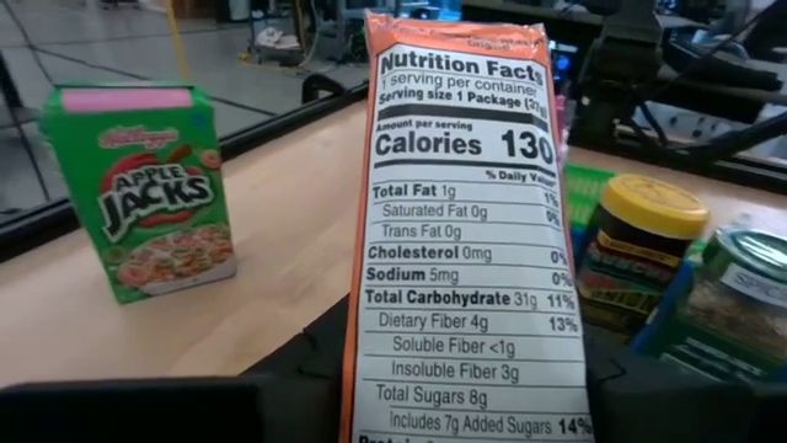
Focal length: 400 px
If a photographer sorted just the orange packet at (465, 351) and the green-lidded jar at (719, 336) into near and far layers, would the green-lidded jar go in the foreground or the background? the background
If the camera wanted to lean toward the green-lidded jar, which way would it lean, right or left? right
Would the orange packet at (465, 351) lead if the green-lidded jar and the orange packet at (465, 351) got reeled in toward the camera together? yes
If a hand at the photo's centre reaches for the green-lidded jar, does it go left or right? right
